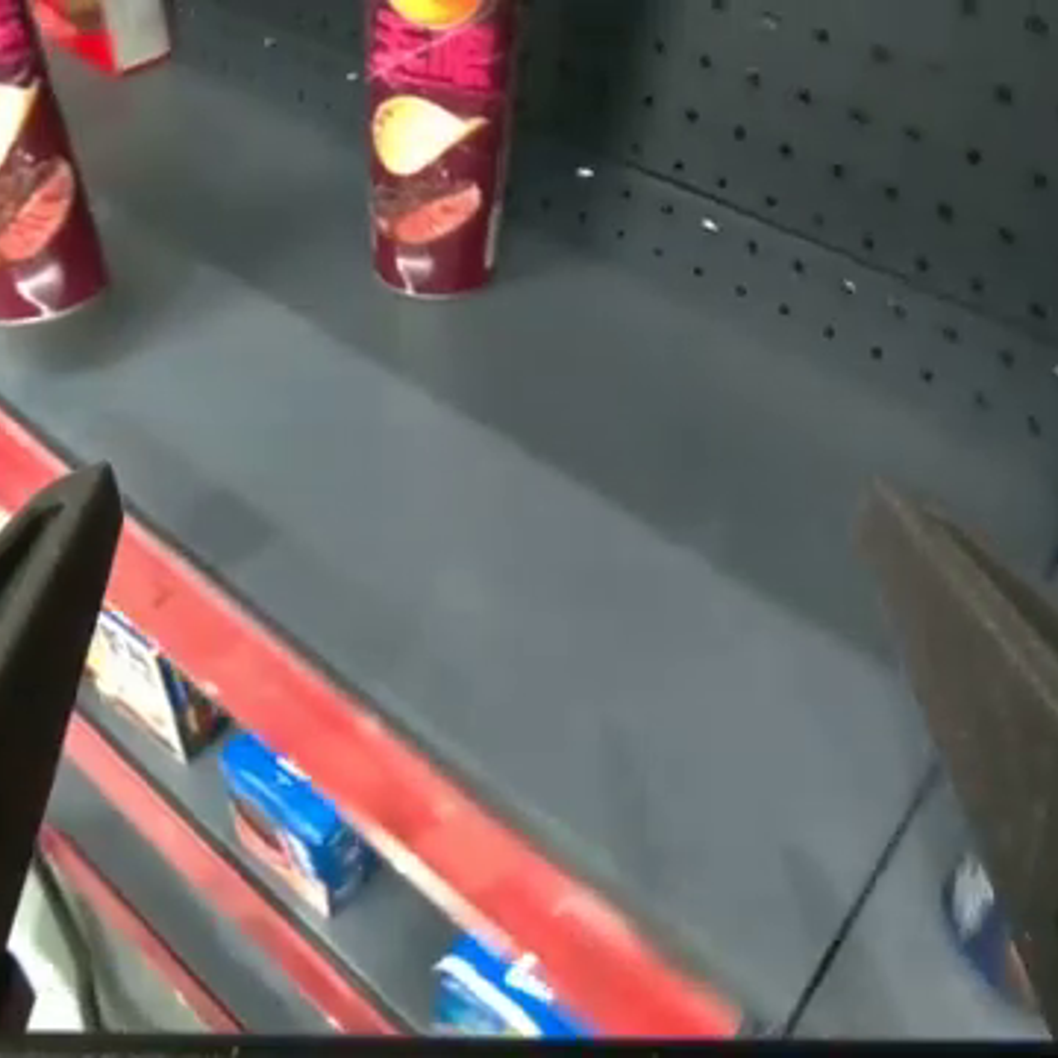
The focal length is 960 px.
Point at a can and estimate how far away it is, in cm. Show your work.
Pixel: (439, 72)
Endpoints: (371, 148), (506, 148)
Size in the image = 506 - 371 = 135 px
True size ≈ 6.3 cm
Distance = focal length * true size / size in the image = 960 * 6.3 / 135 = 44.8 cm
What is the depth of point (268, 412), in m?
0.43
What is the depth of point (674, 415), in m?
0.42
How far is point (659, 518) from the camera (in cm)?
38.9
